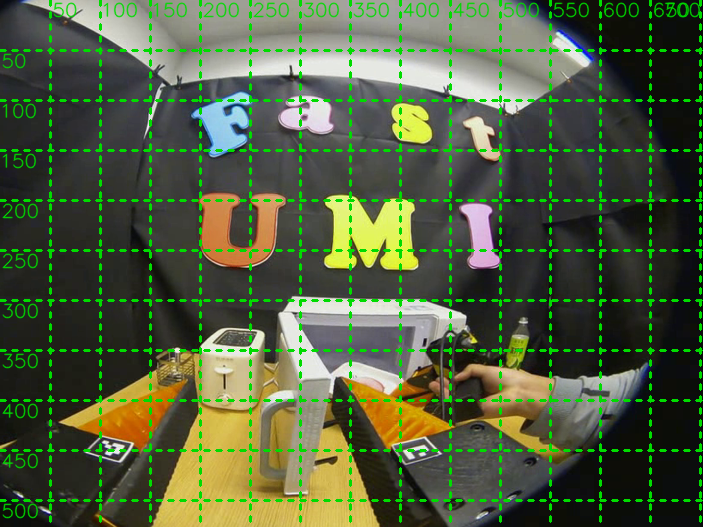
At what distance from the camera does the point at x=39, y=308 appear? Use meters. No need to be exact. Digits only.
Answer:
0.38
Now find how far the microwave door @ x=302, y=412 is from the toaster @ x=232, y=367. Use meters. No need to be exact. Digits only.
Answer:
0.32
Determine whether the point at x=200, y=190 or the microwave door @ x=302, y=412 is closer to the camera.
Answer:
microwave door @ x=302, y=412
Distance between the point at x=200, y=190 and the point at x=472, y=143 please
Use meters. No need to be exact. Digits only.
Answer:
1.29
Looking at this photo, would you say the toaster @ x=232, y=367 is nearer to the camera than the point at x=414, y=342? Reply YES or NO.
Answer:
YES
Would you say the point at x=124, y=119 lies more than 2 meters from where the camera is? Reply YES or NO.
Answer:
NO
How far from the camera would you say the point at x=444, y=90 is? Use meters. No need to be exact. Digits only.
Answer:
1.20
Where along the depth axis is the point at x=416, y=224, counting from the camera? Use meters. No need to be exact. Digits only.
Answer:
1.06
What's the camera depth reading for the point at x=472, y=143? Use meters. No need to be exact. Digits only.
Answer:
1.17
